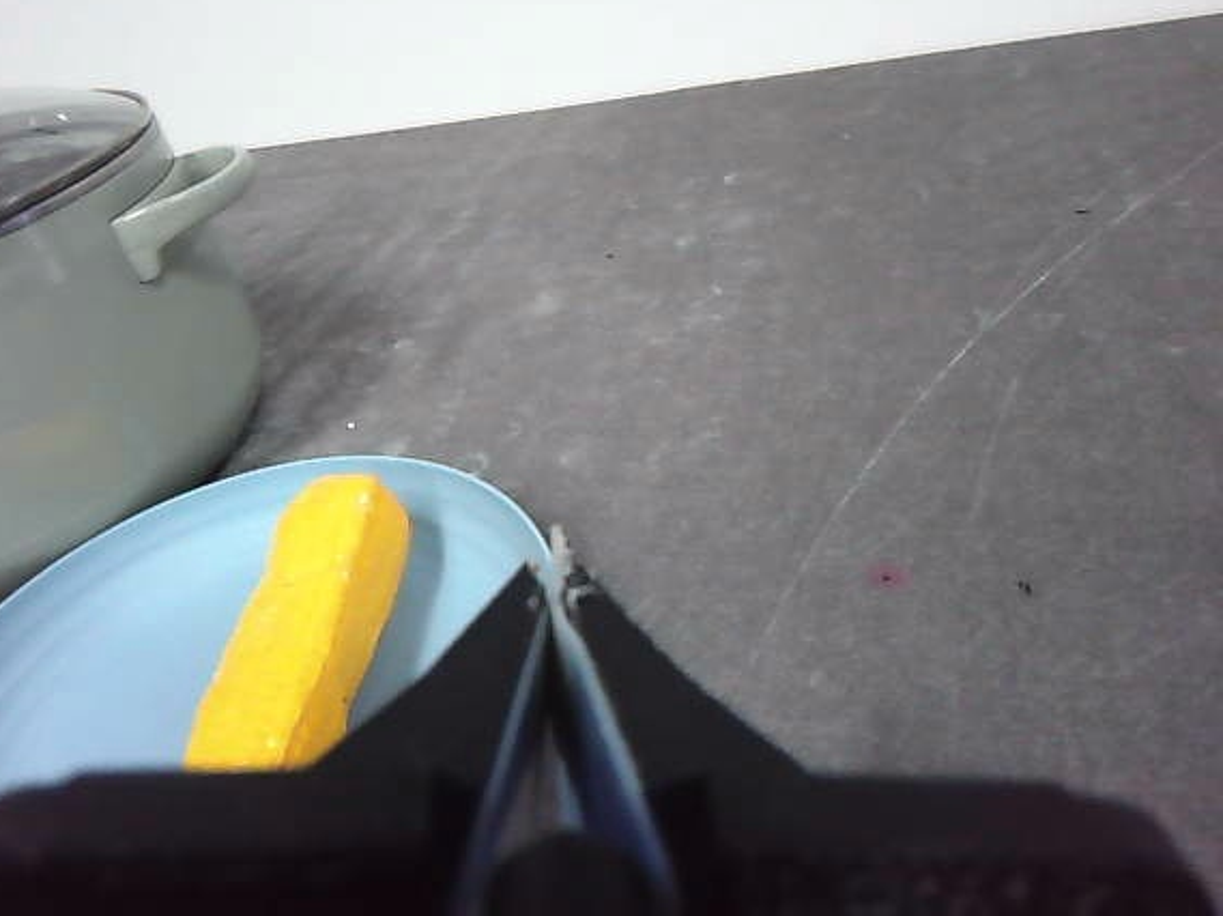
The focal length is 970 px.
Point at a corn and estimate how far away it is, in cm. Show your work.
Position in the image: (310, 626)
Edge pixels: (245, 606), (373, 661)
Span in pixels = sqrt((373 - 245)**2 + (661 - 606)**2) = 139 px
Actual span ~ 4.0 cm
Distance = focal length * actual span / span in pixels = 970 * 4.0 / 139 = 27.9 cm
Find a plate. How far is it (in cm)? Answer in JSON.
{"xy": [87, 682], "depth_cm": 31.2}
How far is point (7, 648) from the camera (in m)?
0.31
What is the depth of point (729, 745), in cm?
8.4
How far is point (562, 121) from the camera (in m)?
0.74
